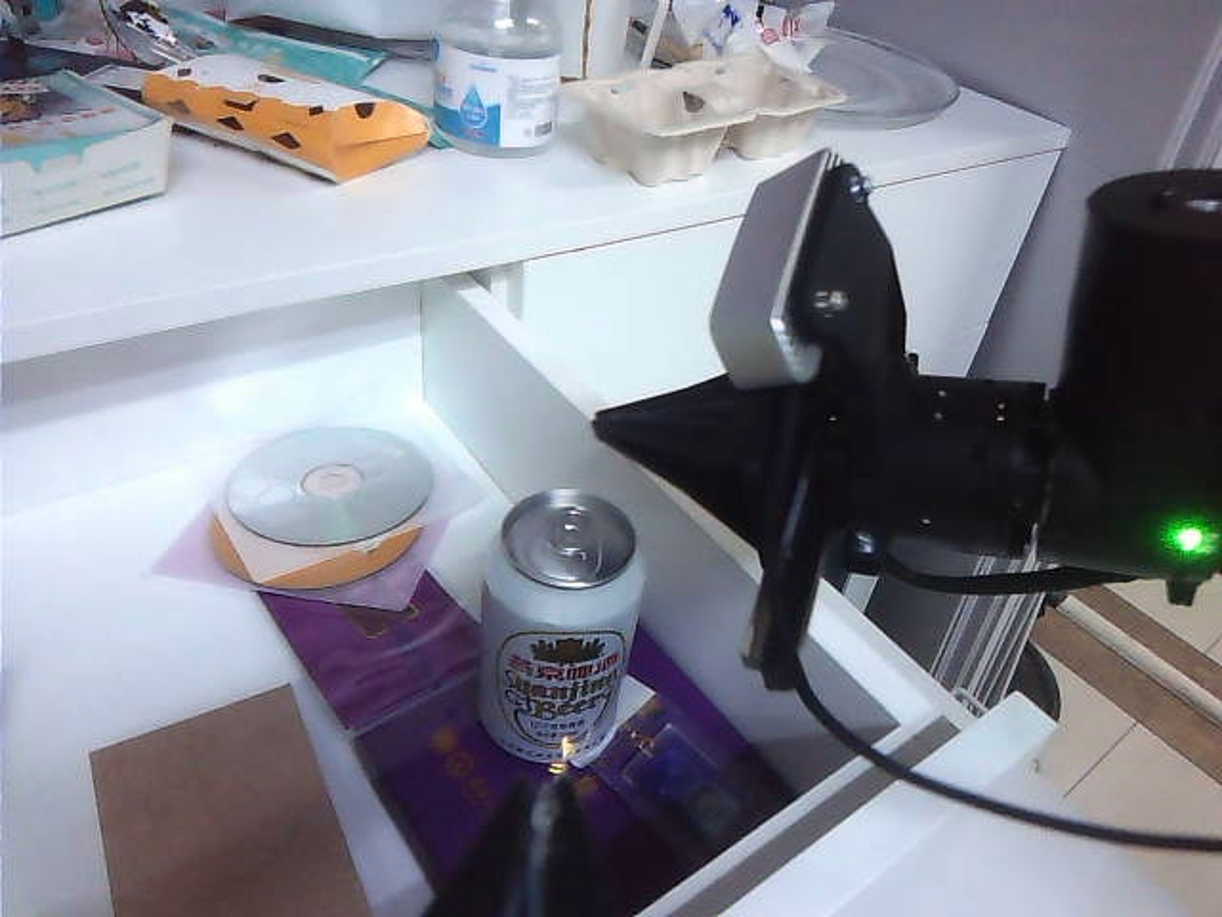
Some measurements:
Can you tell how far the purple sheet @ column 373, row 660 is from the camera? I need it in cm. 43.5
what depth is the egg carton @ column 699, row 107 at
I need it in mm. 615
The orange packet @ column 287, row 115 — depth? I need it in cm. 50.6
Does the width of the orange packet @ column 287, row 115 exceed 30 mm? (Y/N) Y
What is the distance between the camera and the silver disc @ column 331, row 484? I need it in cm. 54.0
